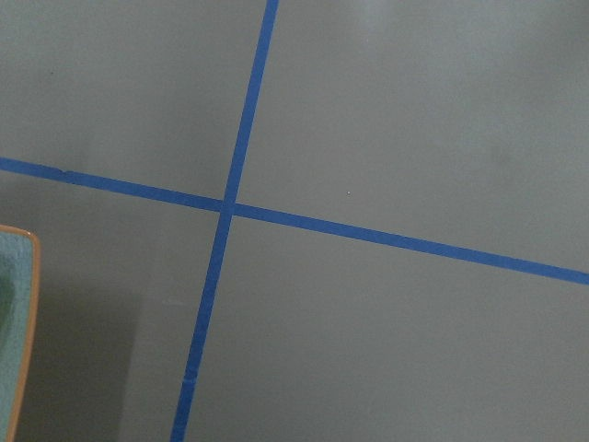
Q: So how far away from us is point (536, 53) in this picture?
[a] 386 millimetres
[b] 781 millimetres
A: [a] 386 millimetres
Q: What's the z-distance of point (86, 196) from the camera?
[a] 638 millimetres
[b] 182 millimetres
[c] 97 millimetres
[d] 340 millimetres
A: [d] 340 millimetres
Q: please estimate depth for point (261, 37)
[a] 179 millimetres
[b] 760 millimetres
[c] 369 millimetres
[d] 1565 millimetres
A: [c] 369 millimetres
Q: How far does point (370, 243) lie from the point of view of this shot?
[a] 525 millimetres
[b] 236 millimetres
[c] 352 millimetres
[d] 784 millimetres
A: [c] 352 millimetres
